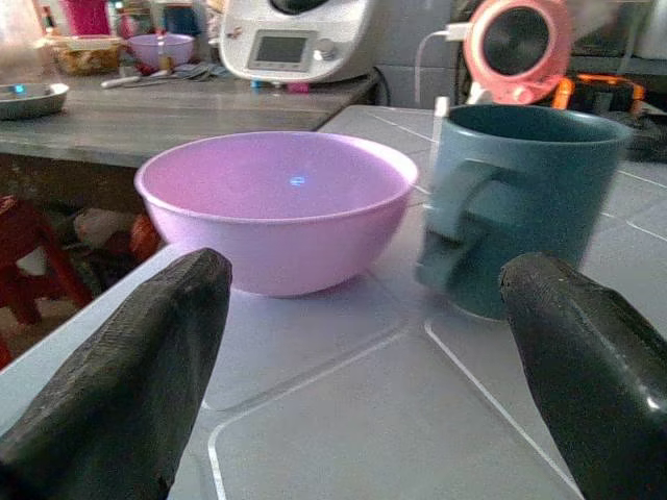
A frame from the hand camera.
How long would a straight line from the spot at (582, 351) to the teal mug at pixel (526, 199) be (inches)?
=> 4 inches
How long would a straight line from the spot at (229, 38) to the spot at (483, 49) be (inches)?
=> 19 inches
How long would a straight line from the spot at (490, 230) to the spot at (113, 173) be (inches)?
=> 19 inches
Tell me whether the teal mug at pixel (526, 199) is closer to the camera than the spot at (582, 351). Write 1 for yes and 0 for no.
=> 0
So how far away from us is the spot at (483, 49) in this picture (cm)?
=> 59 centimeters
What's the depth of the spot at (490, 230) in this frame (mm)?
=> 172 millimeters
